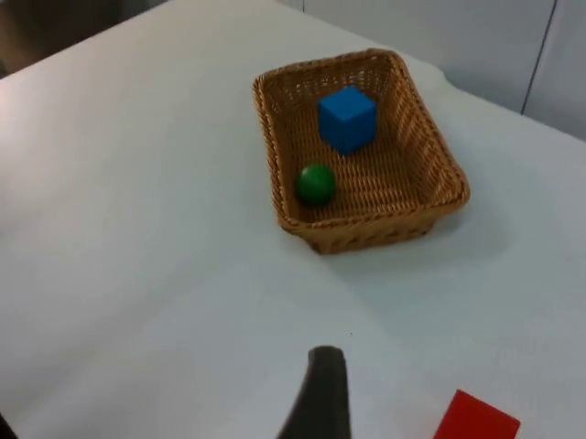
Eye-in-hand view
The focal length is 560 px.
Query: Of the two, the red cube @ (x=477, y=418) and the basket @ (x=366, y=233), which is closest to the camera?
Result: the red cube
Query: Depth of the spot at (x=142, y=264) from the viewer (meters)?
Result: approximately 0.586 m
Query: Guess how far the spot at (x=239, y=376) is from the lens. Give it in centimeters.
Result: approximately 49.4 cm
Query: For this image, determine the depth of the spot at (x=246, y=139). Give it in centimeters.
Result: approximately 72.2 cm
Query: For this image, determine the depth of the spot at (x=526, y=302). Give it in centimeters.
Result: approximately 53.5 cm
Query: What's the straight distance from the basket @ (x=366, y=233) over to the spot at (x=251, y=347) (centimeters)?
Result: approximately 16.0 cm
